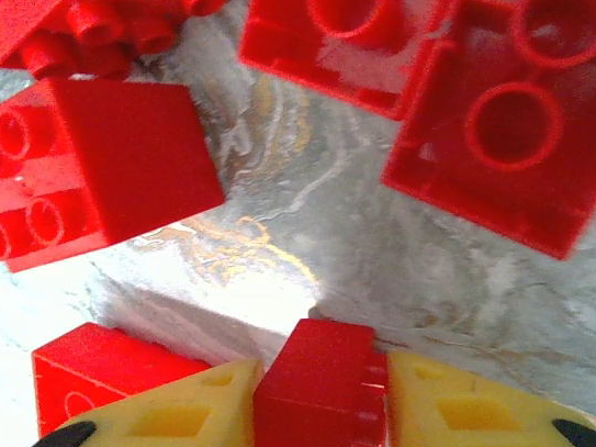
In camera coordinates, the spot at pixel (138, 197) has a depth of 0.087 metres.
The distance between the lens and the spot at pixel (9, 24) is 0.085 metres.
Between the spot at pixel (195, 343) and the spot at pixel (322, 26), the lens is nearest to the spot at pixel (322, 26).
